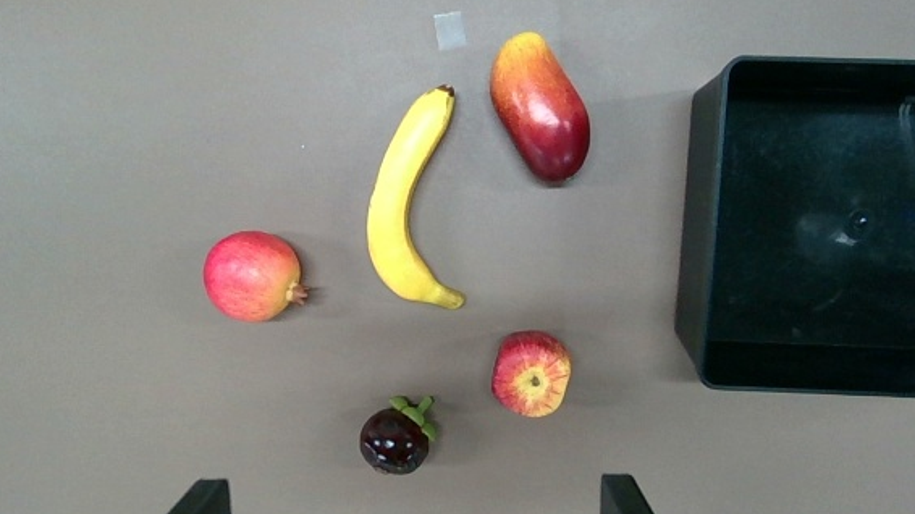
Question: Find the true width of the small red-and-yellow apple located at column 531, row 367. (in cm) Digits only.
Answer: 6

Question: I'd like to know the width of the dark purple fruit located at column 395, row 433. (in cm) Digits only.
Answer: 6

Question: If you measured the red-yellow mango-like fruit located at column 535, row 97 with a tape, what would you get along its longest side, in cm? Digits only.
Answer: 12

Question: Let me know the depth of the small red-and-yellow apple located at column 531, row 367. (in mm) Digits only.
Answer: 506

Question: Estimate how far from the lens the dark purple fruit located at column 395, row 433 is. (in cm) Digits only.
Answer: 53

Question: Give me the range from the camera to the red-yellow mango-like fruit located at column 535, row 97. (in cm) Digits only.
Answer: 48

